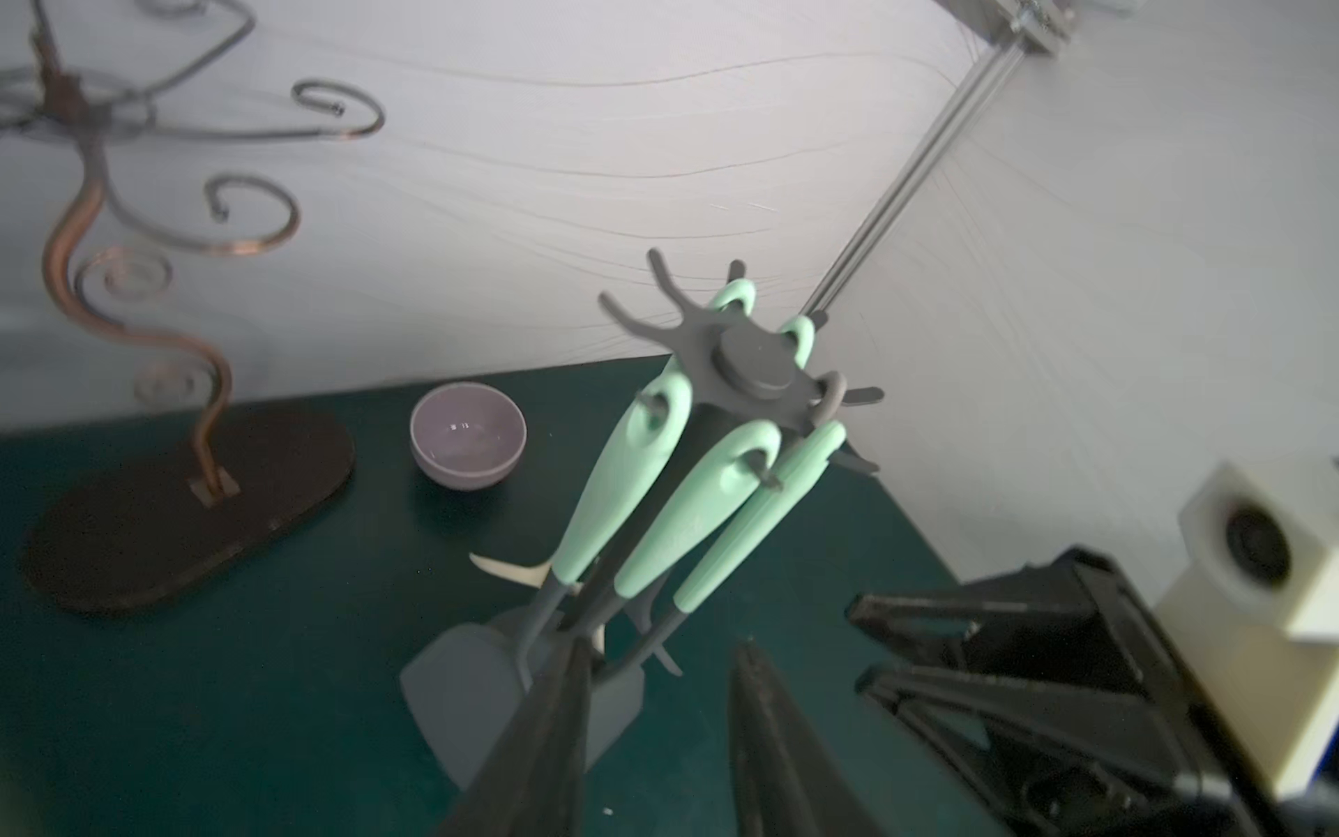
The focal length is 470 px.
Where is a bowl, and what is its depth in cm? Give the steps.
Location: (467, 425)
Edges: (468, 382), (468, 489)
Apparent size = 489 - 382 = 107 px
Physical size ≈ 11.9 cm
Distance = focal length × physical size / apparent size = 470 × 11.9 / 107 = 52.3 cm
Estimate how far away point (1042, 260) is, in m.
0.65
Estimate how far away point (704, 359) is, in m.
0.15
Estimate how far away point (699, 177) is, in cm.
56.9
